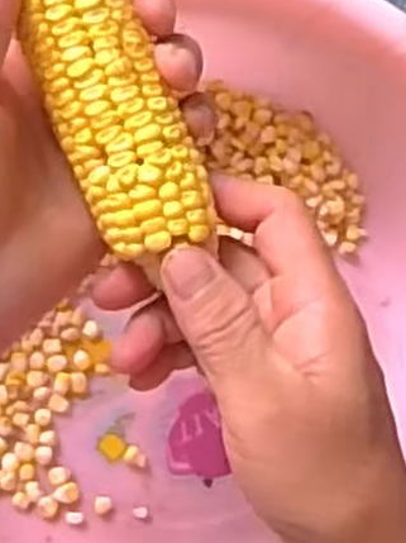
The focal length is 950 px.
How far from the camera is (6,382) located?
18.50 inches

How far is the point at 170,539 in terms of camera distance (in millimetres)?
469

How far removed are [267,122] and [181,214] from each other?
17.5 cm

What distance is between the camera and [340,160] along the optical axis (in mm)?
489

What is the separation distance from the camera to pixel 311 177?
19.09 inches

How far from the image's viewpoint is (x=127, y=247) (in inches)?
12.87

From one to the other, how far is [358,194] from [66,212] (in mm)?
199

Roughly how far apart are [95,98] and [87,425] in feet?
0.689

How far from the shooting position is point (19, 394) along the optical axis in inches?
18.51

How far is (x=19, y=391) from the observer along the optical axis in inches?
18.51

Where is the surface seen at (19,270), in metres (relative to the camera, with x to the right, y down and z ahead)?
(-0.062, -0.001, 0.324)

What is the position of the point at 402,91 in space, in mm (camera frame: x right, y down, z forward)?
(90, -81, 430)

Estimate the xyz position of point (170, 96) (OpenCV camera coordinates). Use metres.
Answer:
(-0.011, -0.060, 0.324)

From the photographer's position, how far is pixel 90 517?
1.536ft

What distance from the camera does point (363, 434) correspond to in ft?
0.995

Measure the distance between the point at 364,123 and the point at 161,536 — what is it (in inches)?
8.86

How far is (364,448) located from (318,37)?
0.689 feet

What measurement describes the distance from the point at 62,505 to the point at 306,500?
0.201 meters
